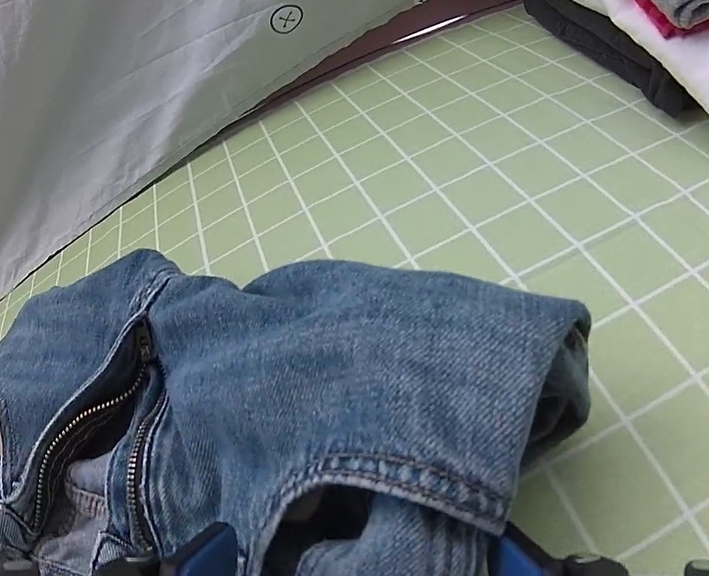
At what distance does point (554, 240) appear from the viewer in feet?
0.895

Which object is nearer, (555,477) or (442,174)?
(555,477)

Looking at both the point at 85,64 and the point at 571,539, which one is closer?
the point at 571,539

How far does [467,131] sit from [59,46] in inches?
13.61

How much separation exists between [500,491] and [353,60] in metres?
0.469

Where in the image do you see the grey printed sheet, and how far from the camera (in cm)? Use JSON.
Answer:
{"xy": [18, 100], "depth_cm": 41.4}

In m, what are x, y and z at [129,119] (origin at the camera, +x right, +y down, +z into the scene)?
(-0.203, -0.161, 0.467)

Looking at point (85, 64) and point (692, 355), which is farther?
point (85, 64)

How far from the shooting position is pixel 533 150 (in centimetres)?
33.0

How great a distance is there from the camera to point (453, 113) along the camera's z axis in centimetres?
39.0

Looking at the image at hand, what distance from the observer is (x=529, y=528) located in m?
0.182

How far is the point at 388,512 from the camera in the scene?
0.131 m

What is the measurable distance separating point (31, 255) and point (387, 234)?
1.268 ft

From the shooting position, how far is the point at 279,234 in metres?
0.360

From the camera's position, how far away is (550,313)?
150 millimetres

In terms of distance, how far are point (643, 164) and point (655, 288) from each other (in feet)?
0.319

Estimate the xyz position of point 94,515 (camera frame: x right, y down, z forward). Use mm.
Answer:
(-119, 97, 216)

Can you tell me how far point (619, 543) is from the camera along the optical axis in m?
0.165
